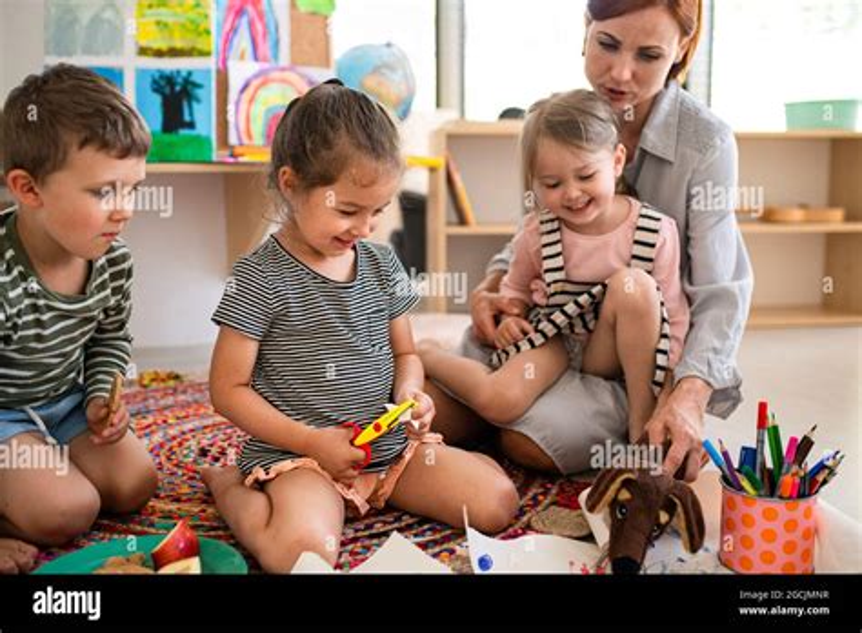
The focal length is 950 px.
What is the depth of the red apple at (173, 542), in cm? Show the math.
Edges: (151, 555), (198, 537)
Physical span ≈ 4.3 cm
Span in the image = √((198 − 151)² + (555 − 537)²) = 50 px
Distance = focal length × physical span / span in the image = 950 × 4.3 / 50 = 81.7 cm
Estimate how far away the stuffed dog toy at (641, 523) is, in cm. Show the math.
Edges: (583, 508), (702, 508)
Physical span ≈ 10.9 cm
Span in the image = 702 − 583 = 119 px
Distance = focal length × physical span / span in the image = 950 × 10.9 / 119 = 87.0 cm
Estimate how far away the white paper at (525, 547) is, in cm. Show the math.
Edges: (467, 546), (595, 568)
Physical span ≈ 12.6 cm
Span in the image = √((595 − 467)² + (568 − 546)²) = 130 px
Distance = focal length × physical span / span in the image = 950 × 12.6 / 130 = 92.1 cm
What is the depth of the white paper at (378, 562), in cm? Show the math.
Edges: (290, 570), (452, 570)
Physical span ≈ 15.0 cm
Span in the image = 452 − 290 = 162 px
Distance = focal length × physical span / span in the image = 950 × 15.0 / 162 = 88.0 cm
